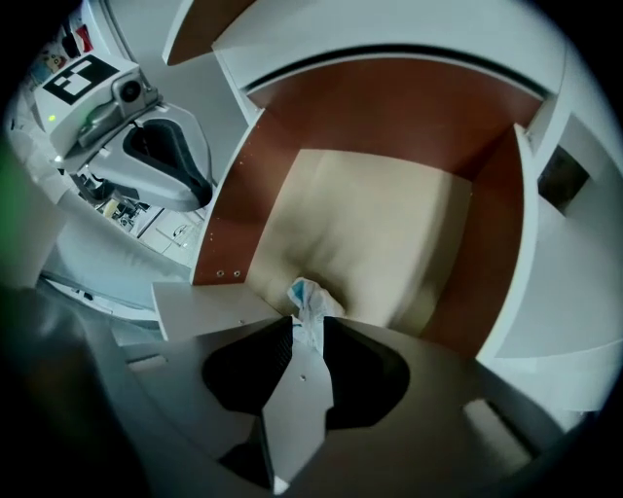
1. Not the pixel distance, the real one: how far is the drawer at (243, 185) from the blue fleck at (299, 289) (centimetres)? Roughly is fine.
16 centimetres.
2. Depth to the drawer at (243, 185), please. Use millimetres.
189 millimetres.
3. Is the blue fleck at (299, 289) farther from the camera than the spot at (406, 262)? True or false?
True.
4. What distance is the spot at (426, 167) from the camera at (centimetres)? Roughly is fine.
14 centimetres.
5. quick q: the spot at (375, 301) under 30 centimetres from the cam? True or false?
True.
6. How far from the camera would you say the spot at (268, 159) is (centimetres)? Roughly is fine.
20 centimetres.
